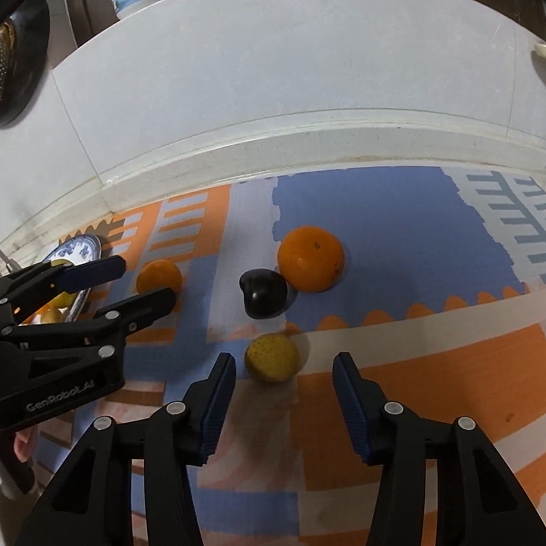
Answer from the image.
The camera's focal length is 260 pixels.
> What's the small yellow speckled fruit located at x=271, y=357's width in centimeters? Tell me briefly.
Best guess: 2.7 cm.
> teleop here, will the dark fruit located at x=264, y=287 fit between the pads at 5.2 cm open?
Yep
> Find the distance between the dark fruit located at x=264, y=287 and the camera. I need it in centimeters. Tell me briefly.
Around 14.4 cm.
